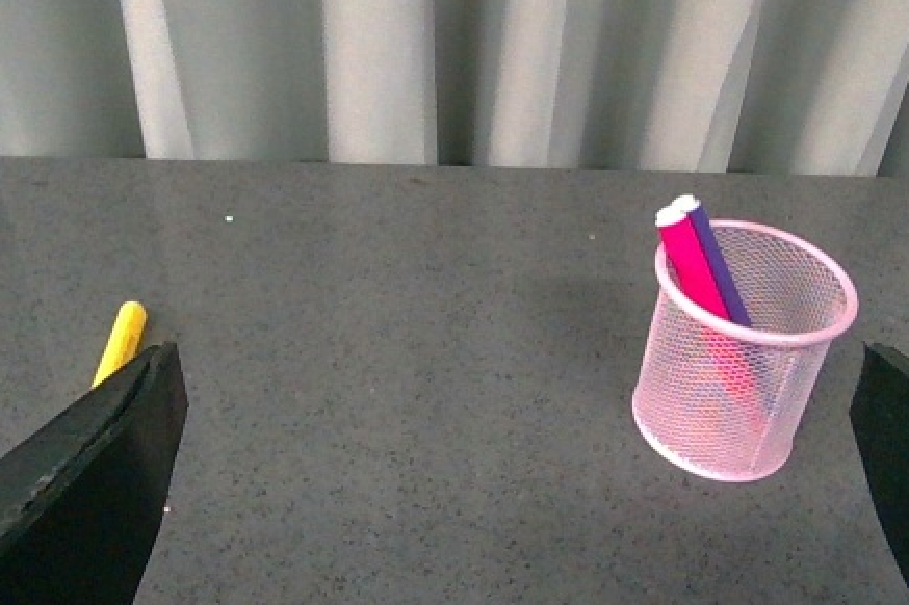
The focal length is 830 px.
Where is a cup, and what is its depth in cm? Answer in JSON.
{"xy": [745, 350], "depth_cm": 35.4}
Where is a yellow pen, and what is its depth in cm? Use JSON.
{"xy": [119, 344], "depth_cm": 45.6}
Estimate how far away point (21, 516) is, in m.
0.069
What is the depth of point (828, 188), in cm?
66.1
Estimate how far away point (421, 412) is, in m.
0.435
